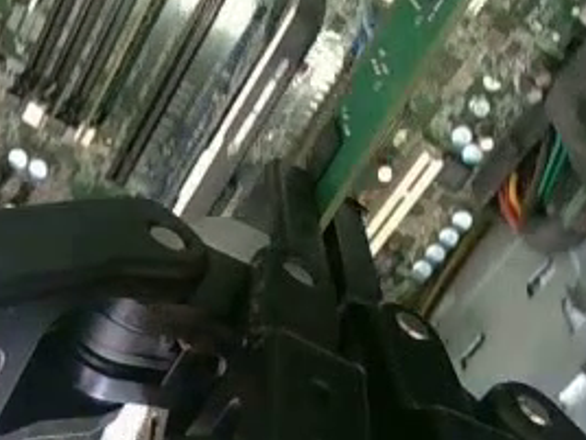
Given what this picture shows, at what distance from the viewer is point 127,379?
112 mm

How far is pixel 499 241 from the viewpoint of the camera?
34.5 cm

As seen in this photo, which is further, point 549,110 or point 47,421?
point 549,110

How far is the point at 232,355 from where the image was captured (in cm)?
10.6

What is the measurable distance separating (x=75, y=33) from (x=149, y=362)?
0.801ft

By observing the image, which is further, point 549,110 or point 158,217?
point 549,110

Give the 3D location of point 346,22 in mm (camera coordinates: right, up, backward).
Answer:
(19, 72, -326)

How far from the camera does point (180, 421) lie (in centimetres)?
11.3

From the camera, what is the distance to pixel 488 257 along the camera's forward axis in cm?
34.7

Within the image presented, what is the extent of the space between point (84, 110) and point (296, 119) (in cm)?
8.5

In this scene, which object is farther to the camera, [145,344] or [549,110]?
[549,110]

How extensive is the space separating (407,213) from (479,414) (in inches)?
9.41

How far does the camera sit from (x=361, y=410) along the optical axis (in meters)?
0.095

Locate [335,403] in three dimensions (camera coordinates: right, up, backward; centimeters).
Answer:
(0.5, -2.0, -9.3)

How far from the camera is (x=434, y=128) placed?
1.124 ft

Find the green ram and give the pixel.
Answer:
(423, 51)

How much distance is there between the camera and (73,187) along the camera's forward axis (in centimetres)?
36.7

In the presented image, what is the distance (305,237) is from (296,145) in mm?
213
